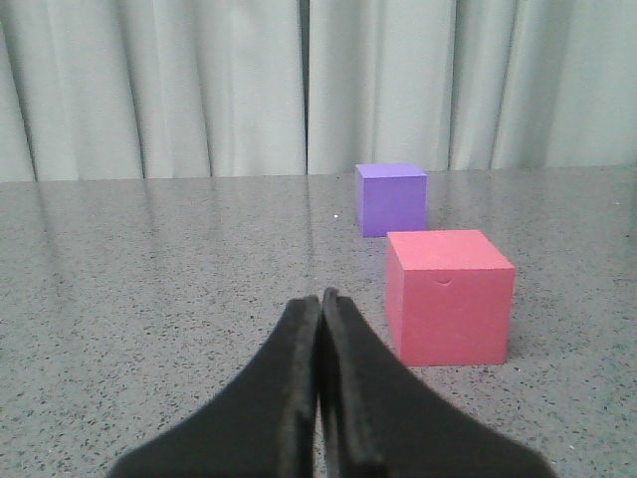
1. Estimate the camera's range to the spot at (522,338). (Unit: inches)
Maybe 12 in.
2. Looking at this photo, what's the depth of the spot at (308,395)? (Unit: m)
About 0.08 m from the camera.
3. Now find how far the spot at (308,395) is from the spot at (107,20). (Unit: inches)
Best guess: 27 in.
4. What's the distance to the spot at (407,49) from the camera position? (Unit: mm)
Estimated at 670 mm.
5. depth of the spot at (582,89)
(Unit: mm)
Estimated at 718 mm.
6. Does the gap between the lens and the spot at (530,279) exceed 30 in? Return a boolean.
False
